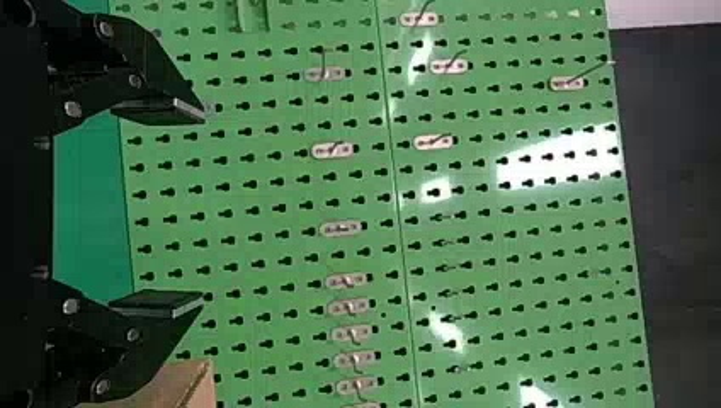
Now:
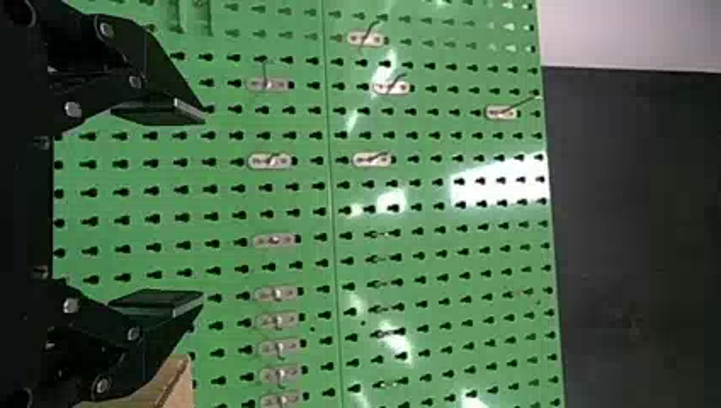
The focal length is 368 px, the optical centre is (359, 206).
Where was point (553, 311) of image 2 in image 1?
[634, 291]
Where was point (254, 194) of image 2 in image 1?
[319, 184]
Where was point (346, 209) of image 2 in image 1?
[410, 194]
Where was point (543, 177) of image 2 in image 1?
[616, 148]
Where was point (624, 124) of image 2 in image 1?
[696, 88]
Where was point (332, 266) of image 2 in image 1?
[399, 251]
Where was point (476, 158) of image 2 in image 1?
[542, 134]
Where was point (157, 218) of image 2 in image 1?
[229, 213]
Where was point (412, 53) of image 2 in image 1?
[468, 29]
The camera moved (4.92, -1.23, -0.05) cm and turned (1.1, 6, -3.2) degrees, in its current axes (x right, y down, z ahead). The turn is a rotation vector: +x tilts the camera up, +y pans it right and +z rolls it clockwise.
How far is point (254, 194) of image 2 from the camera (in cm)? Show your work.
In image 1: (319, 184)
Lens distortion: small
Without the rotation = (319, 184) rotated by (-1.1, -6, 3.2) degrees = (281, 187)
Disparity in x = 281 - 254 = 27 px
Pixels from centre = 281 - 359 = -78 px
Depth = (focal length * move right - pixels from centre * move ahead) / disparity = (368 * 4.92 - (-78) * (-0.05)) / 27 = (1810.56 - 3.9) / 27 = 1806.66 / 27 = 66.9 cm
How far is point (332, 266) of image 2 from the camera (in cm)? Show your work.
In image 1: (399, 251)
Lens distortion: small
Without the rotation = (399, 251) rotated by (-1.1, -6, 3.2) degrees = (358, 259)
Disparity in x = 358 - 332 = 26 px
Pixels from centre = 358 - 359 = -1 px
Depth = (focal length * move right - pixels from centre * move ahead) / disparity = (368 * 4.92 - (-1) * (-0.05)) / 26 = (1810.56 - 0.05) / 26 = 1810.51 / 26 = 69.6 cm
